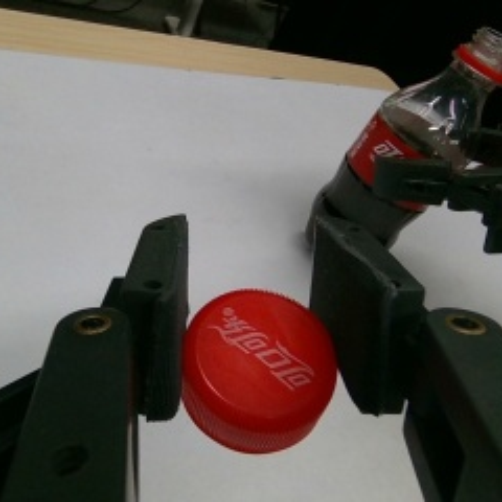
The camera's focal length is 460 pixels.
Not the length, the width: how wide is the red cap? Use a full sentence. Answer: The red cap measures 0.030 m across.
